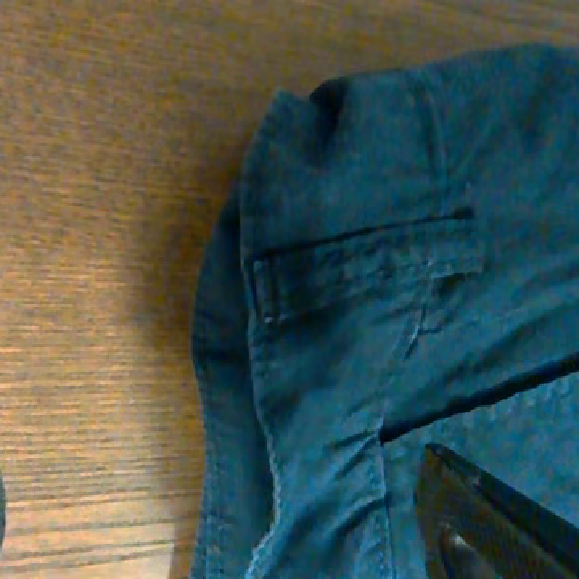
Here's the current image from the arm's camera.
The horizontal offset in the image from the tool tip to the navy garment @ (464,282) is 3.0 inches to the right.
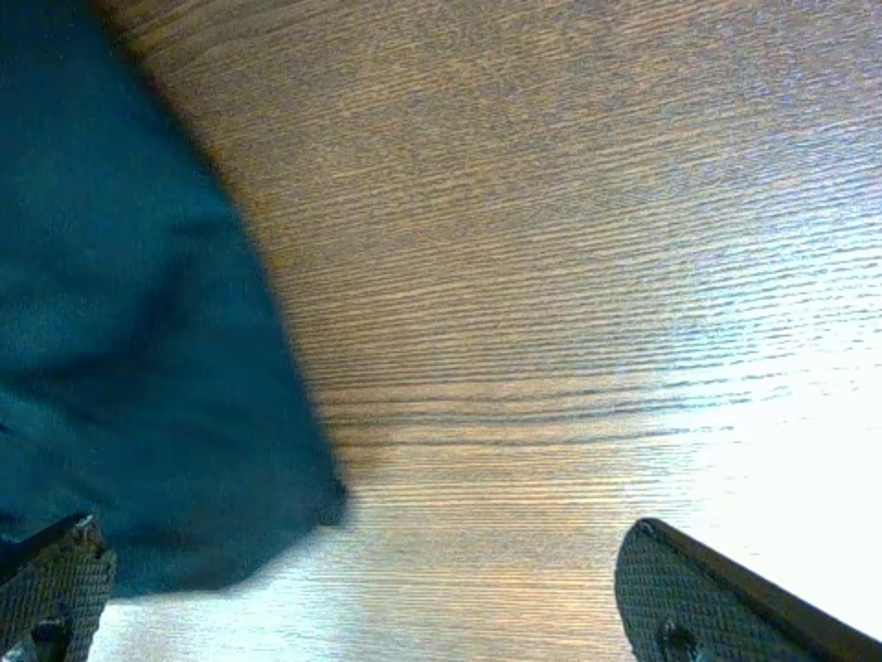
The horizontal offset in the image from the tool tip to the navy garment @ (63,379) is 5.7 inches to the left.
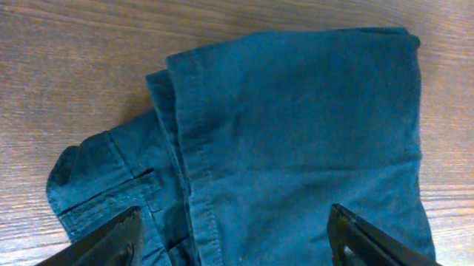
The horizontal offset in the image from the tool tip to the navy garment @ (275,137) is 1.2 inches to the right.
